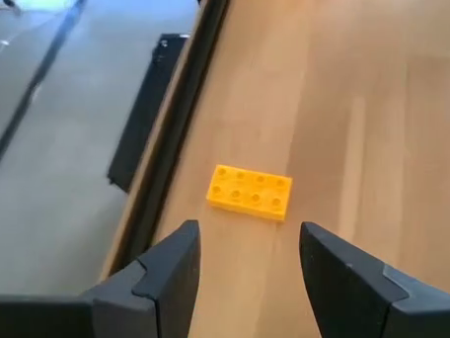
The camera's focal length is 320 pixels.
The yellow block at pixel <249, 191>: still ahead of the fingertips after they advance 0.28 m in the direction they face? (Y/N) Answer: N
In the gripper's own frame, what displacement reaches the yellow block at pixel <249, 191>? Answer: right: 0.012 m; down: 0.041 m; forward: 0.147 m
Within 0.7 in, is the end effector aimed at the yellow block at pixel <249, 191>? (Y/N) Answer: N
